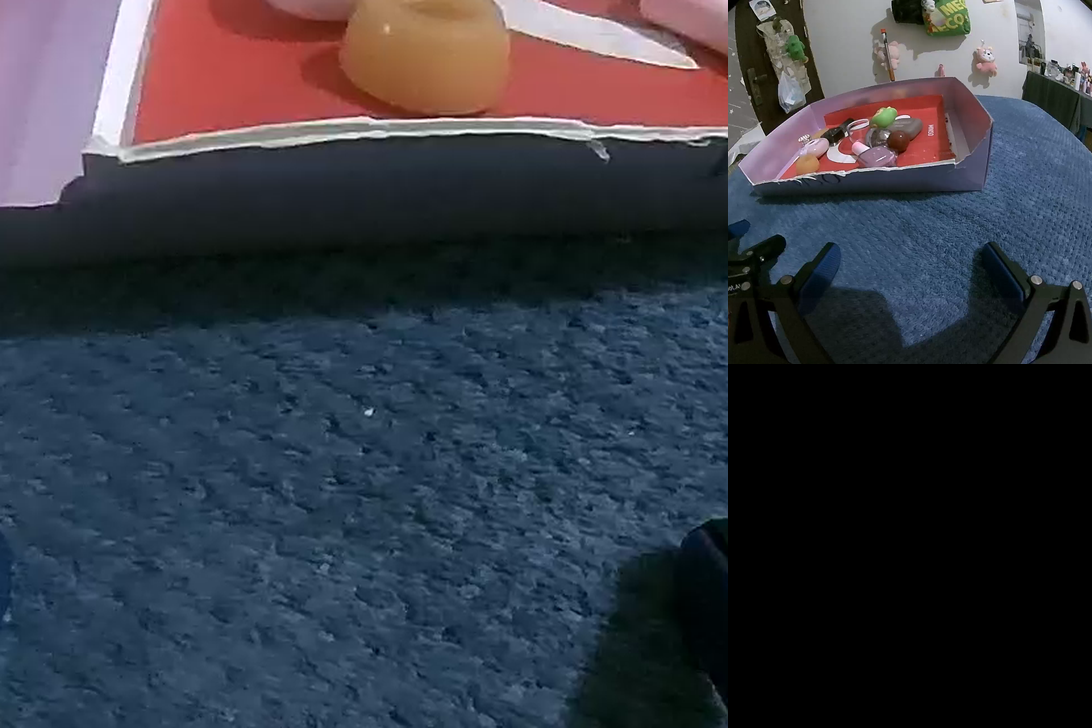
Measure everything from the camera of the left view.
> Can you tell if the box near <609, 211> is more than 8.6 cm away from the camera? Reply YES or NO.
YES
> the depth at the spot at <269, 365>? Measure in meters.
0.132 m
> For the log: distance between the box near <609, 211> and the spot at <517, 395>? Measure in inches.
1.4 in
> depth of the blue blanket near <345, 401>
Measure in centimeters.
12.8 cm
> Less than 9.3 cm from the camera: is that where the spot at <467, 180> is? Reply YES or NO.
NO
